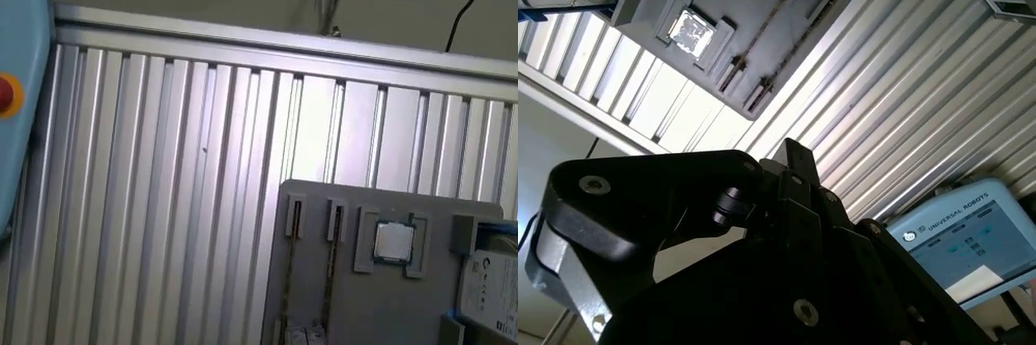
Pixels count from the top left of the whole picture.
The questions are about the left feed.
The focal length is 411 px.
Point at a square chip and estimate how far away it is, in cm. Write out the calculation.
Position in the image: (391, 239)
Opposite edges: (390, 262), (396, 223)
Span in the image = √((396 − 390)² + (262 − 223)²) = 39 px
Actual span ≈ 3.6 cm
Depth = focal length × actual span ÷ span in the image = 411 × 3.6 ÷ 39 = 37.9 cm
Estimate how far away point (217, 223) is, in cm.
37.7
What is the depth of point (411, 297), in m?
0.373
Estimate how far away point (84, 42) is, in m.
0.374
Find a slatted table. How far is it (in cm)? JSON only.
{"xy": [150, 270], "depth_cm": 37.6}
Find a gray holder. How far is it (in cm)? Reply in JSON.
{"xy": [358, 312], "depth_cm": 37.3}
